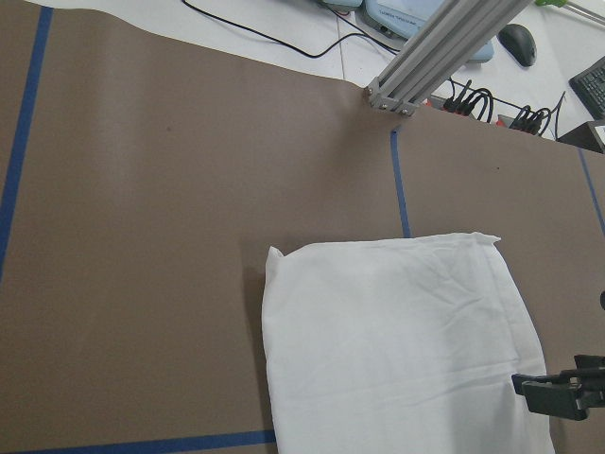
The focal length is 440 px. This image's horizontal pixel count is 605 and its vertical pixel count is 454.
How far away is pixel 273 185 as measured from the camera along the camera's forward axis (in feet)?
1.522

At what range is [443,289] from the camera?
50.3cm

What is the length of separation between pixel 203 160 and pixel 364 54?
1.473ft

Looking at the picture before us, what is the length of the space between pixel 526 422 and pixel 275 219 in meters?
0.355

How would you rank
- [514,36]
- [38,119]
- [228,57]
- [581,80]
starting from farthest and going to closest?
[581,80]
[514,36]
[228,57]
[38,119]

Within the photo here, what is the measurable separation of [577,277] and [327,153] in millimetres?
410

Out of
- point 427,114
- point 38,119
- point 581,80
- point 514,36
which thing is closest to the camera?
point 38,119

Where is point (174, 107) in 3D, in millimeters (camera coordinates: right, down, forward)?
(-130, -124, 446)

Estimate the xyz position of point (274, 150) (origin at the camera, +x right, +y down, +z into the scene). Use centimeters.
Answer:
(-3.1, -8.6, 48.0)

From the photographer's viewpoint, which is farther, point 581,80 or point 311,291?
point 581,80

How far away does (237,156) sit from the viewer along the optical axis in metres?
0.457

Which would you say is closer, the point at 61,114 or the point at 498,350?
the point at 61,114

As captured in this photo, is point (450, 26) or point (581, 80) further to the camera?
point (581, 80)

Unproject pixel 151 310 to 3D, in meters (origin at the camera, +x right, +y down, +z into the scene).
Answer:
(-0.126, 0.068, 0.367)

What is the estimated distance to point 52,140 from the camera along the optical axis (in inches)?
15.07

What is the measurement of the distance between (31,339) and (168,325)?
0.099m

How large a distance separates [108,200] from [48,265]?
0.239 ft

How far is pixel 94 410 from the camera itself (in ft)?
1.065

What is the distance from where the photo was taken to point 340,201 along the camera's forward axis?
0.494 meters

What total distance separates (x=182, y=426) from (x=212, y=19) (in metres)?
0.552

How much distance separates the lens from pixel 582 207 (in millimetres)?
693

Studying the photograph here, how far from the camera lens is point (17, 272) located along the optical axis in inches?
13.20

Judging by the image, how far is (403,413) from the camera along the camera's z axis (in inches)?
16.81
